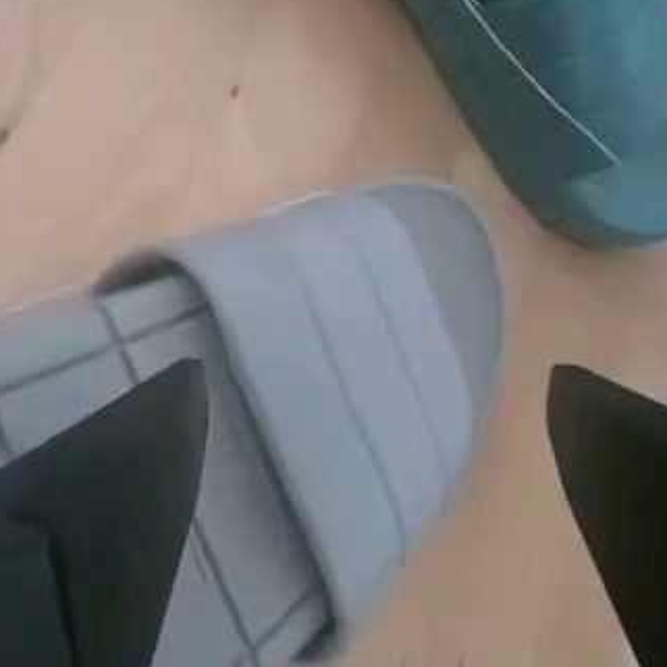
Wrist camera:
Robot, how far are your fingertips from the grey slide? 6 centimeters.
